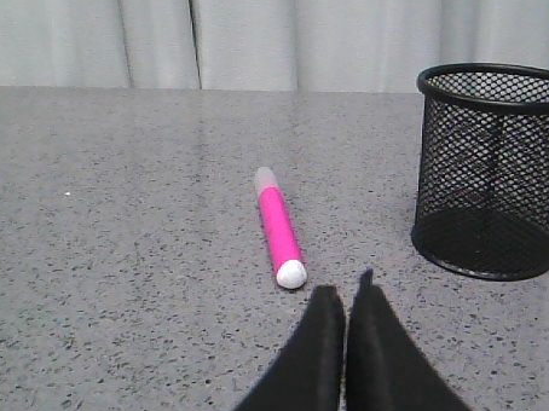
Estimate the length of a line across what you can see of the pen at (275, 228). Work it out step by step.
True size ~ 1.7 cm
Edges: (263, 231), (292, 225)
Size in pixels = sqrt((292 - 263)**2 + (231 - 225)**2) = 30 px
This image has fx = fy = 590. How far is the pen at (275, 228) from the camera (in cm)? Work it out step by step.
Depth = focal length * true size / size in pixels = 590 * 1.7 / 30 = 33.4 cm
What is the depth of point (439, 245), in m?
0.322
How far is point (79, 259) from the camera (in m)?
0.318
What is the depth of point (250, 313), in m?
0.277
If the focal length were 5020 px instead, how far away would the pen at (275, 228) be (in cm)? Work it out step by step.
Depth = focal length * true size / size in pixels = 5020 * 1.7 / 30 = 284.5 cm
